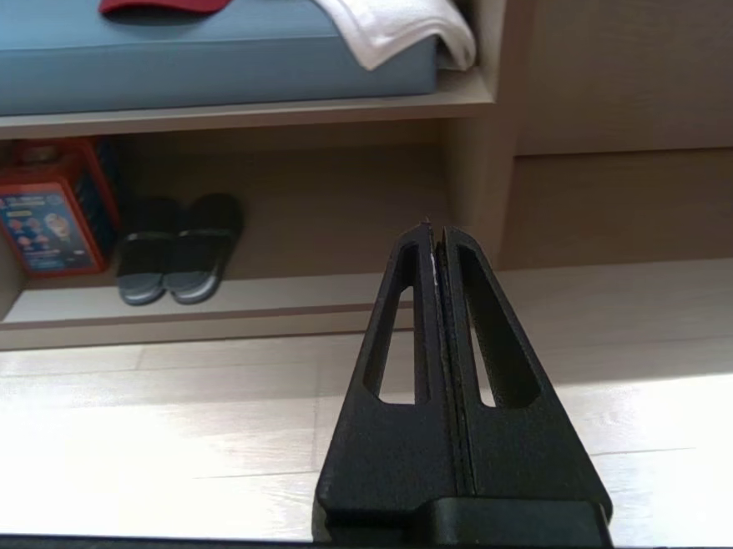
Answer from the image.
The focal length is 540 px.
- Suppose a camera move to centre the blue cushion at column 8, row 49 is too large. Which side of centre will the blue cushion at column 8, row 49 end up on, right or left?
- Right
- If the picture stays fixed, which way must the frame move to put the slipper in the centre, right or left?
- Left
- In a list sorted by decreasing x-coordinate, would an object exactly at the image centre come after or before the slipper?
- Before
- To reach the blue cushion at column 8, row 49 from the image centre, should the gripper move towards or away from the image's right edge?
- Away from
